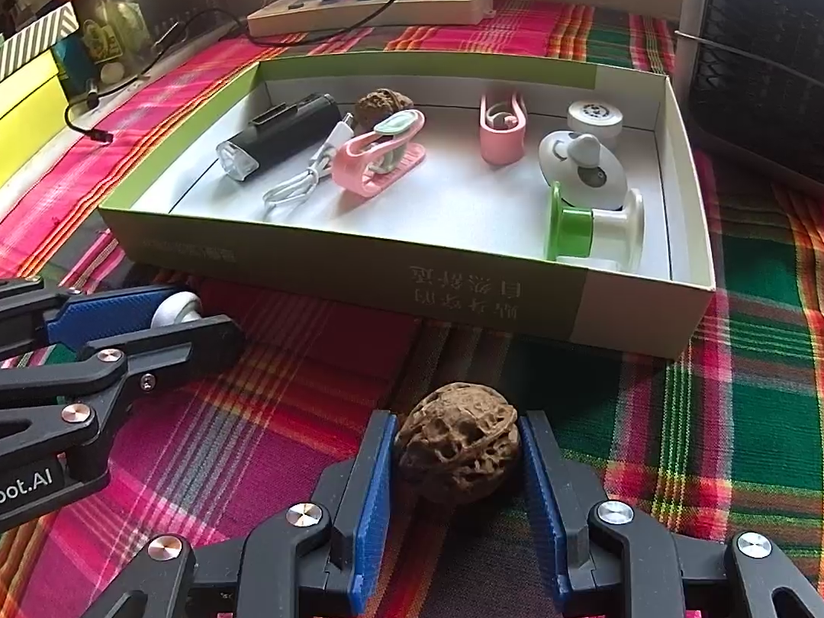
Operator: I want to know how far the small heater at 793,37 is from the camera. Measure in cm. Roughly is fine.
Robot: 14
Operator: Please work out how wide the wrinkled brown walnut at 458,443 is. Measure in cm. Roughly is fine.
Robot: 3
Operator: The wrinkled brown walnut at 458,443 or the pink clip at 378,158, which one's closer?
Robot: wrinkled brown walnut
